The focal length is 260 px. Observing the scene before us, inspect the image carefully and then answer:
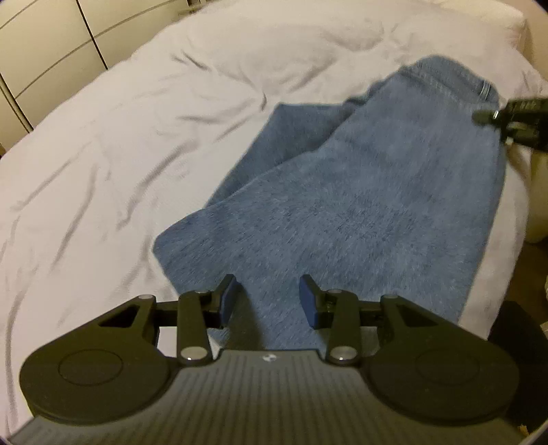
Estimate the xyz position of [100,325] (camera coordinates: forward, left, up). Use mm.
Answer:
(67, 58, -36)

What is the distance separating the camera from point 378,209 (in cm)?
19.9

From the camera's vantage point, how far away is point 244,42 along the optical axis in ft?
1.621

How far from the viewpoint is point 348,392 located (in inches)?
1.80

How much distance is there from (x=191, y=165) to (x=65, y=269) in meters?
0.240

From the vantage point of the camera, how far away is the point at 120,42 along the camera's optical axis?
1315 mm

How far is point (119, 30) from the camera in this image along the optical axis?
1.246m

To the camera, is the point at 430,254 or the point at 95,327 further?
the point at 430,254

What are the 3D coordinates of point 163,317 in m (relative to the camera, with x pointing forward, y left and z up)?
(0.089, 0.043, -0.039)

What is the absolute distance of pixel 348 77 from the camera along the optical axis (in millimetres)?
393

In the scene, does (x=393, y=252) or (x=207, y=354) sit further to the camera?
(x=393, y=252)

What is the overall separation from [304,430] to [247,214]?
181 millimetres

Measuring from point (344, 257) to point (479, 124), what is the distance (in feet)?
0.893

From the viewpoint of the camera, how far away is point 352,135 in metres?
0.247

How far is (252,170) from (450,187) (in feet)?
0.647

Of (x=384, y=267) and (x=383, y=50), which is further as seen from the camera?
(x=383, y=50)

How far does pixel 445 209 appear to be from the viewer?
186 mm

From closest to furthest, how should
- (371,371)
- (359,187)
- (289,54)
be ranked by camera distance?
(371,371)
(359,187)
(289,54)

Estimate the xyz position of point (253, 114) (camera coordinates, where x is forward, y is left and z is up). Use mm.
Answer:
(380, 27, 165)

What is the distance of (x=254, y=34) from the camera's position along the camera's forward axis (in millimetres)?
494

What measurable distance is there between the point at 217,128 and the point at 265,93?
0.121 meters

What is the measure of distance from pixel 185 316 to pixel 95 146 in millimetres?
526

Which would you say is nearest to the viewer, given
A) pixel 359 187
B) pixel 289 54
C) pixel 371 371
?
pixel 371 371
